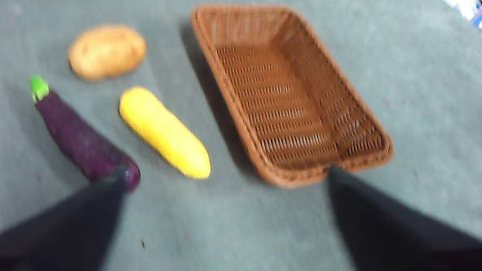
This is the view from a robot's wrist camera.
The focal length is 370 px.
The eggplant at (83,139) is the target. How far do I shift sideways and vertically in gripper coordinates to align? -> left 14.3 centimeters, down 9.2 centimeters
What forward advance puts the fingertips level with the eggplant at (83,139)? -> 21.9 centimeters
